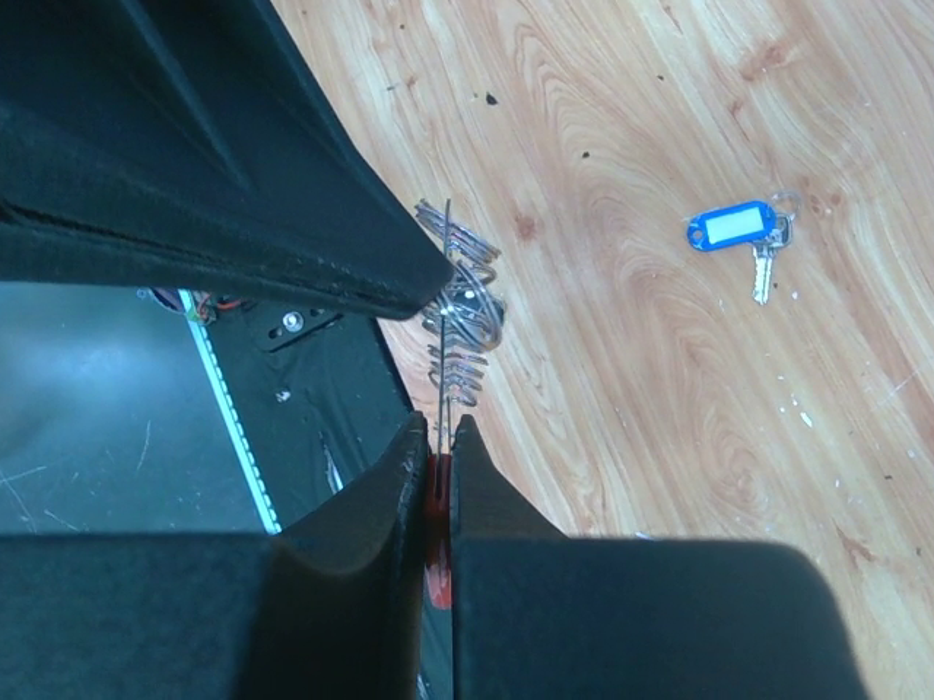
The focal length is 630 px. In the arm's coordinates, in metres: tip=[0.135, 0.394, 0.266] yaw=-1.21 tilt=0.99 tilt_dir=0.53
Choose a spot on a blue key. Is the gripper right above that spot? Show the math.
Blue key: pixel (739, 225)
Going straight down, the gripper lands at: (560, 418)
Offset right in the image ≈ 0.107 m
Offset up in the image ≈ 0.111 m
Image right, in the arm's axes = (cos(yaw), sin(yaw)) = (cos(-1.21), sin(-1.21)) = (0.353, -0.936)
Image up, in the arm's axes = (-sin(yaw), cos(yaw)) = (0.936, 0.353)
Move = offset right * image right + offset up * image up = 0.107 * (0.353, -0.936) + 0.111 * (0.936, 0.353) = (0.142, -0.061) m
Target = tip + move = (0.135, 0.394) + (0.142, -0.061) = (0.277, 0.333) m
Length of the move = sqrt(0.142^2 + (-0.061)^2) = 0.155 m
Lined up (within 0.02 m)? 0.155 >= 0.02, so no
